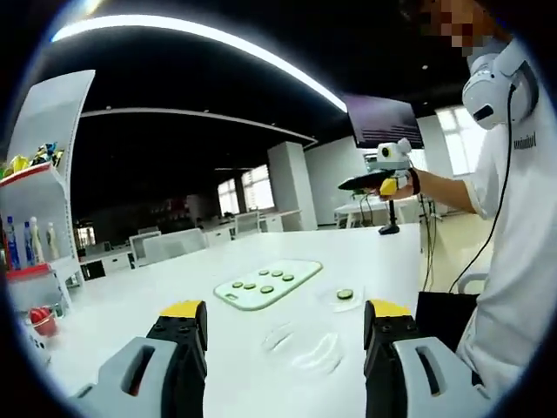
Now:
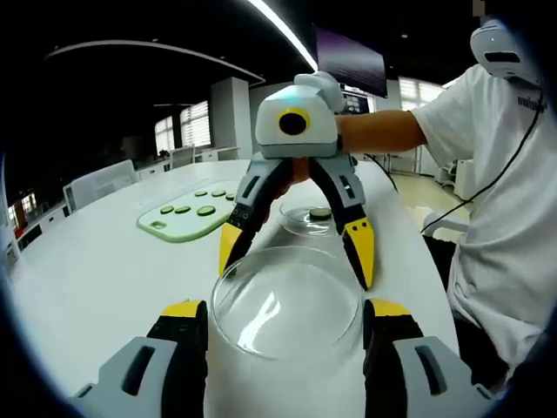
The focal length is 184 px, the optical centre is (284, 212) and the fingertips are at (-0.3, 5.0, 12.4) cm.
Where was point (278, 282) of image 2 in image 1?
[303, 342]
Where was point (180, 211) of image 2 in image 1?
[248, 287]
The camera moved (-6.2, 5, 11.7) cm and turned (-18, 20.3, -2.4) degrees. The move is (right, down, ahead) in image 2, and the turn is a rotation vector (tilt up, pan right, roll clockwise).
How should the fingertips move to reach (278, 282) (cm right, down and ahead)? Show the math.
Match in image 1: (303, 342)
Lens distortion: too large to triangulate
Depth by eye ≈ 14.6 cm
Right of the camera ≈ -0.5 cm
Down from the camera ≈ 5.9 cm
From the fingertips = (right, down, depth) − fingertips = (-0.5, 5.9, 14.6) − (-0.3, 5.0, 12.4) = (-0.2, 0.9, 2.2) cm
Would closing now pinch that exact spot? no
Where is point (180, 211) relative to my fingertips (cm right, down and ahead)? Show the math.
Match in image 1: (248, 287)
Lens distortion: too large to triangulate
Depth by eye ≈ 28.9 cm
Right of the camera ≈ -18.3 cm
Down from the camera ≈ -0.2 cm
From the fingertips = (right, down, depth) − fingertips = (-18.3, -0.2, 28.9) − (-0.3, 5.0, 12.4) = (-18.0, -5.2, 16.5) cm
Would closing now pinch that exact spot? no
